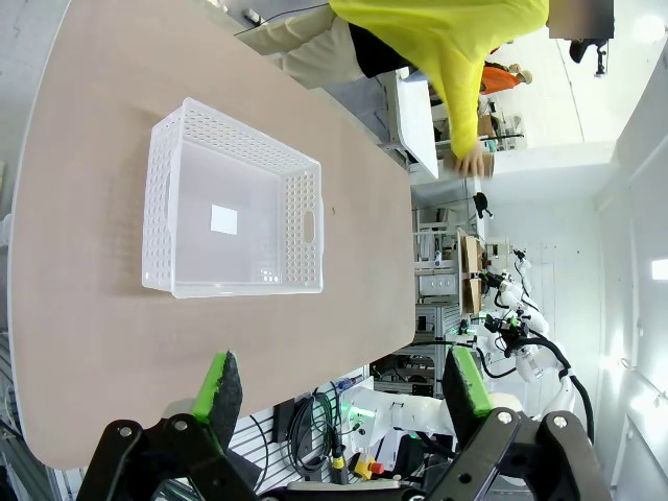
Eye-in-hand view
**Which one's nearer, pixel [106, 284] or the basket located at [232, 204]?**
Pixel [106, 284] is nearer the lens.

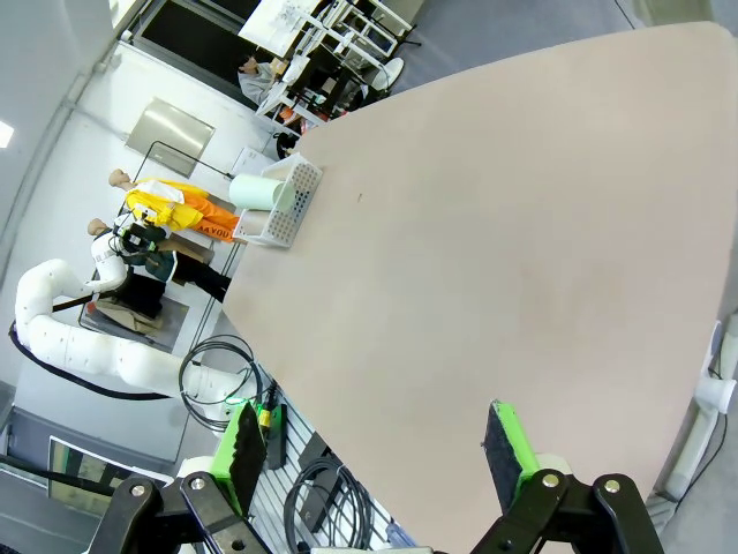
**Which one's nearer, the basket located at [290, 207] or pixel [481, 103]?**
Pixel [481, 103] is nearer the lens.

